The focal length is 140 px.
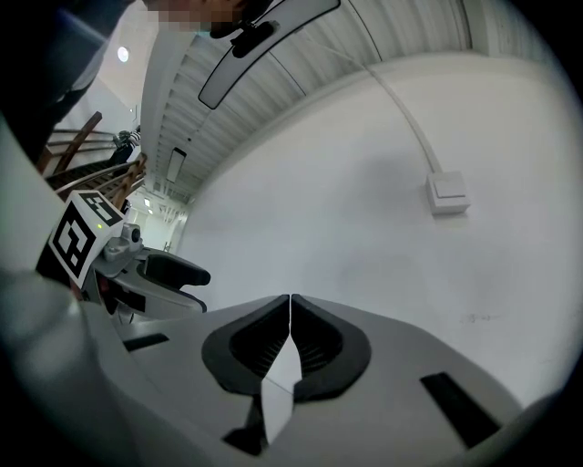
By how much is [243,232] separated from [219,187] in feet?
3.373

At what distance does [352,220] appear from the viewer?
36.6 centimetres

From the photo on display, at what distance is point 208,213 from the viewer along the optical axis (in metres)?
1.372

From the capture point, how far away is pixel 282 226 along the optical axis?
1.776 ft

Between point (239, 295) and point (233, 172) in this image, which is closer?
point (239, 295)

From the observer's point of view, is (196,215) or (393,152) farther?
(196,215)

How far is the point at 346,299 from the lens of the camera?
305 mm

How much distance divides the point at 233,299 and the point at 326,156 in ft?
2.488

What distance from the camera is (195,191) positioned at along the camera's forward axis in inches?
125.44

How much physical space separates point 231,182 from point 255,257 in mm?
905

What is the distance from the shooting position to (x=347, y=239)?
14.11 inches

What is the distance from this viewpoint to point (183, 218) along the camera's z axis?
9.108 feet

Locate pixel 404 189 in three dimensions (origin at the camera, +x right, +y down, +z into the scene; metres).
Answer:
(0.301, -0.104, 0.293)

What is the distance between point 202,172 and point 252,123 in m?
1.780

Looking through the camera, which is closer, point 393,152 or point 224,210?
point 393,152

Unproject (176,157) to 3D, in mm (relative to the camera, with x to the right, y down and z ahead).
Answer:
(-1765, -1117, 1662)

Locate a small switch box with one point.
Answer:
(448,194)

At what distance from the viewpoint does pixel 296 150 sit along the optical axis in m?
0.688
